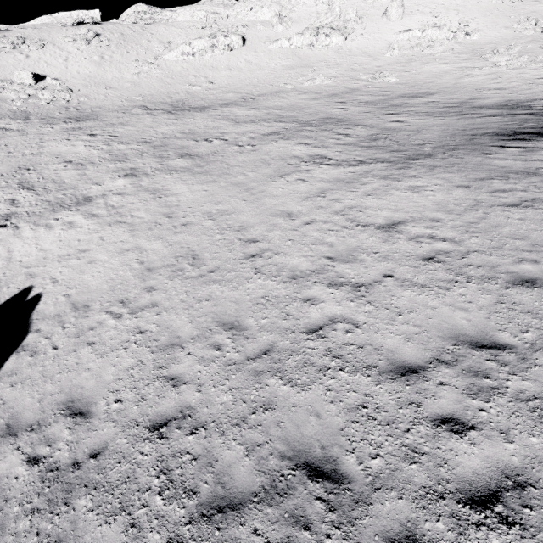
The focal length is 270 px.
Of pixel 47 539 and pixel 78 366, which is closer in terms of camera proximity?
pixel 47 539

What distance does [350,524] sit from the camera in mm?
4090

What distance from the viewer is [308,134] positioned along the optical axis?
1962 centimetres

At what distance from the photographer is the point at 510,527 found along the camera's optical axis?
12.1 ft

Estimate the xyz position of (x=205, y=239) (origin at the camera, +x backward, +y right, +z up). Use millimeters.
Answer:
(-11633, -2817, 1363)

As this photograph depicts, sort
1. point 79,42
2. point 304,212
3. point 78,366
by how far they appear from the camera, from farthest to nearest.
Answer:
point 79,42, point 304,212, point 78,366

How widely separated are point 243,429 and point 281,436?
0.80m

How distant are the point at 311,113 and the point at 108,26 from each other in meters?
43.1

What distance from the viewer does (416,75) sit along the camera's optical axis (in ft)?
108

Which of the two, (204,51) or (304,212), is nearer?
(304,212)

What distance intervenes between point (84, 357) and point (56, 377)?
787 mm

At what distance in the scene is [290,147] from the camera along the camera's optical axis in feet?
58.6

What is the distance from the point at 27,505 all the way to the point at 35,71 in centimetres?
4923

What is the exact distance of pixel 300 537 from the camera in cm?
411

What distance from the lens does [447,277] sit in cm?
741

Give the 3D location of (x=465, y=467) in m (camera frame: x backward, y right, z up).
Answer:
(-4.30, 3.07, -3.10)

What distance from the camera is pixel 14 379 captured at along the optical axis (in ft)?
25.4

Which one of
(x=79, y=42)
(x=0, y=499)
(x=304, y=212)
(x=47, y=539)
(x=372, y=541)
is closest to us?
(x=372, y=541)

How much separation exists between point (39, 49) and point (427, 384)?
191ft

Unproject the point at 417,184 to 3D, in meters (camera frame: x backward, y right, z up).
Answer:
(-11.64, 6.24, 3.73)

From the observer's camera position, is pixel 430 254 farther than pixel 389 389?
Yes

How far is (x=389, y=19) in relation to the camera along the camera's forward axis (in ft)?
136

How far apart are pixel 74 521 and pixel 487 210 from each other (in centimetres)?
1360
